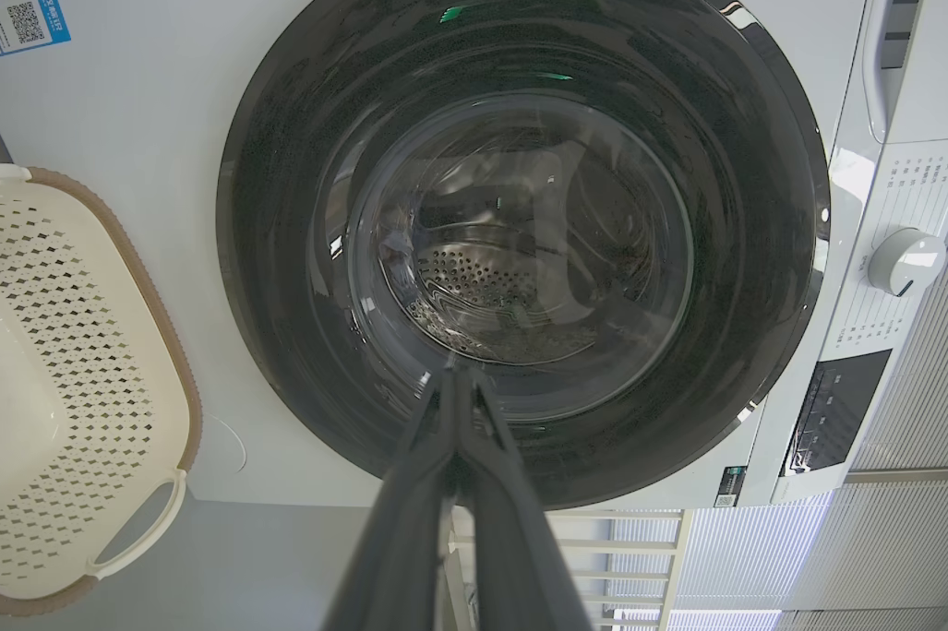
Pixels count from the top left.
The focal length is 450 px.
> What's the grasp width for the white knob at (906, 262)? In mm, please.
48
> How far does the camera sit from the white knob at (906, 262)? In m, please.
0.318
